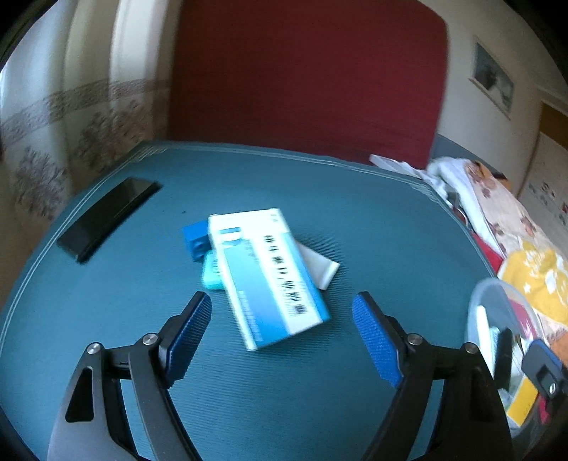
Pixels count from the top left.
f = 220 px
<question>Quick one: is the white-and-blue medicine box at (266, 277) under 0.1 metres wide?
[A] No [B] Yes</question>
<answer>B</answer>
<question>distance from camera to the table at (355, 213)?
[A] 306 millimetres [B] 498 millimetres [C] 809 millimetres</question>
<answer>A</answer>
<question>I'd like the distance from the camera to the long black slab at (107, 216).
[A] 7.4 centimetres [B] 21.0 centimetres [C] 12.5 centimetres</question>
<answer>B</answer>
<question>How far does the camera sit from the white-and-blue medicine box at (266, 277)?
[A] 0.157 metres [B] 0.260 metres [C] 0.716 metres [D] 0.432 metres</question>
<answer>A</answer>
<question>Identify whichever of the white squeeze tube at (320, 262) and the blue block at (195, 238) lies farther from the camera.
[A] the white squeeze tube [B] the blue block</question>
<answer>A</answer>
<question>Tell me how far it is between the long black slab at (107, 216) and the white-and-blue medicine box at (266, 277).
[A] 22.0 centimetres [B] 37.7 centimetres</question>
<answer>A</answer>
